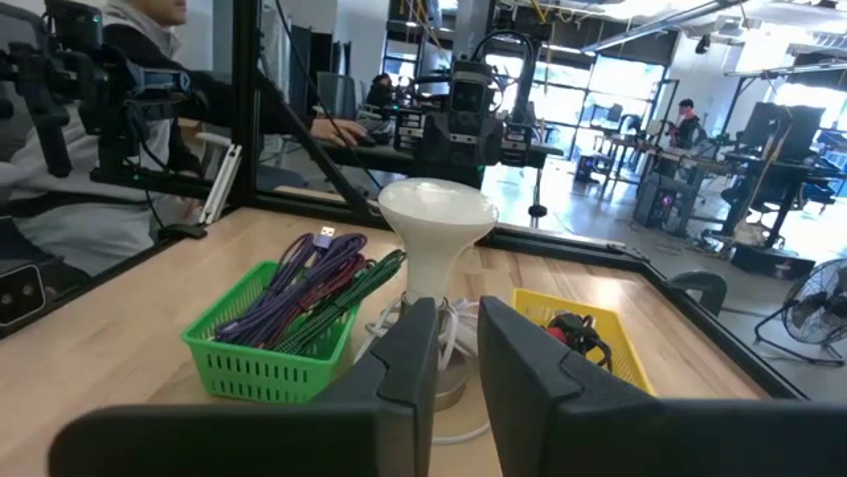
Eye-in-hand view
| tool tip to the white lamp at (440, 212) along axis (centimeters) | 18 |
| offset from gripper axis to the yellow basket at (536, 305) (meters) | 0.11 to the right and 0.17 down |
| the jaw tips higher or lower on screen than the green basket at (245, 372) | higher |
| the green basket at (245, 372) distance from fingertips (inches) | 10 |
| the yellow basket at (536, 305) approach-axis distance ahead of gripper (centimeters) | 31 |
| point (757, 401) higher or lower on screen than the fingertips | lower |
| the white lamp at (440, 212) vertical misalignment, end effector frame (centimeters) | 3 down |
